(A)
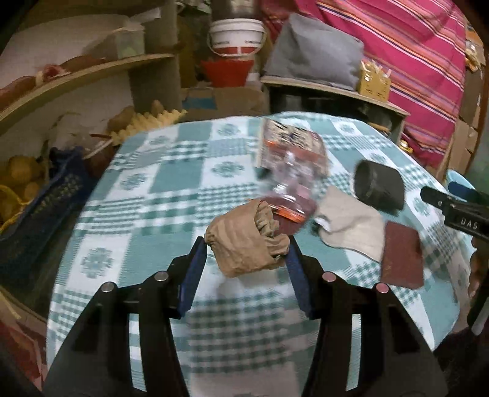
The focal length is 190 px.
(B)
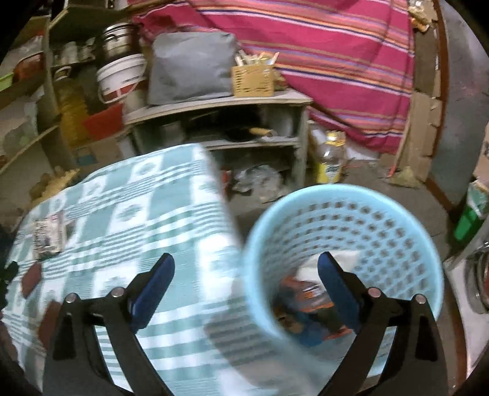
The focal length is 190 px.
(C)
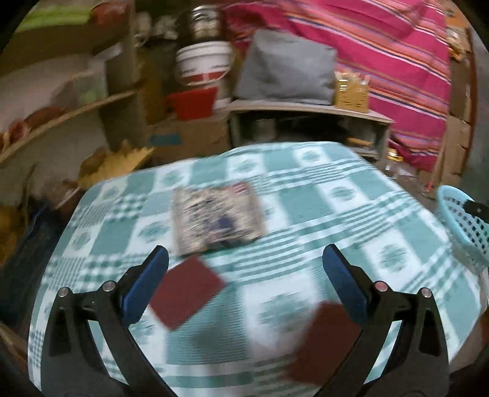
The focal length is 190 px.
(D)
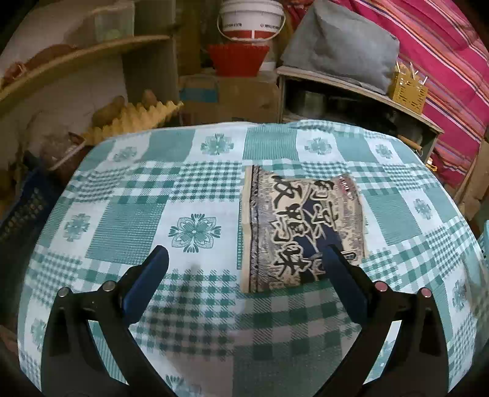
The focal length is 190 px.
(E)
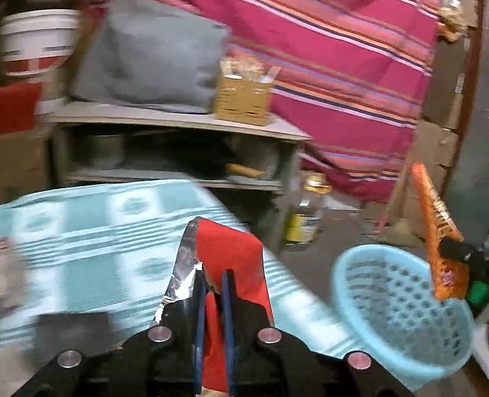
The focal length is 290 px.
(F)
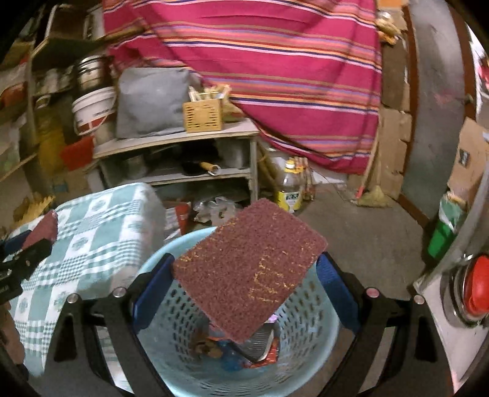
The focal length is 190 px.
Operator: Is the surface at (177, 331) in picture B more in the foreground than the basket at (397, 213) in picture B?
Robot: Yes.
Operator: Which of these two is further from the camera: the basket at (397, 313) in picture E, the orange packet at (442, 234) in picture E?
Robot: The basket.
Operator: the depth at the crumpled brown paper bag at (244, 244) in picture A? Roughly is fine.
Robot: 101 millimetres.
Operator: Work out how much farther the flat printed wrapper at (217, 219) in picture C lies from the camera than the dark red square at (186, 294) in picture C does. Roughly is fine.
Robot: 63 millimetres.
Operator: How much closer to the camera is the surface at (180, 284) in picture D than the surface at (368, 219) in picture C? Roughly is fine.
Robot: 112 millimetres.
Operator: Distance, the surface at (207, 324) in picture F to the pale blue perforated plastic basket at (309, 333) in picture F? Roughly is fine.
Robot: 233 millimetres.
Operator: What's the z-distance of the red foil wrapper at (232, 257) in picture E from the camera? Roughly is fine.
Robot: 143 millimetres.
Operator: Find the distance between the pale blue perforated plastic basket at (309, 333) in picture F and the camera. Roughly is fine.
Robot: 191 millimetres.
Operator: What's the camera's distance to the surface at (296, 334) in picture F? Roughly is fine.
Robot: 238 millimetres.
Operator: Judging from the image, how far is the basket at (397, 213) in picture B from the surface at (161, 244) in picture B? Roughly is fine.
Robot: 335 millimetres.
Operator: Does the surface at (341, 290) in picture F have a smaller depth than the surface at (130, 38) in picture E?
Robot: Yes.
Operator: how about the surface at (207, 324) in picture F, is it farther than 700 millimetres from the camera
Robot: No.
